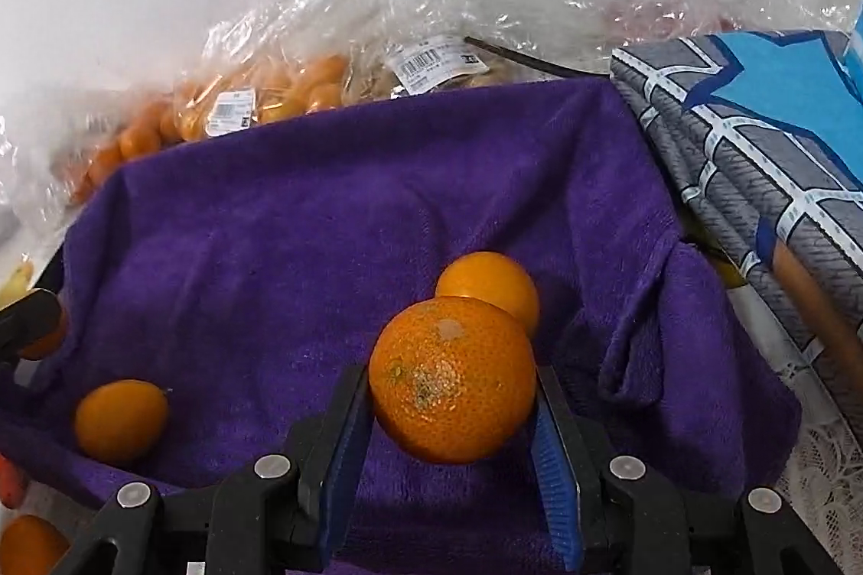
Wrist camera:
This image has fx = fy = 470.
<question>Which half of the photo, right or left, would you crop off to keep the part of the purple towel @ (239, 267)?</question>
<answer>right</answer>
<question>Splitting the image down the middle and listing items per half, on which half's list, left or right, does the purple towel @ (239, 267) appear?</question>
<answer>left</answer>
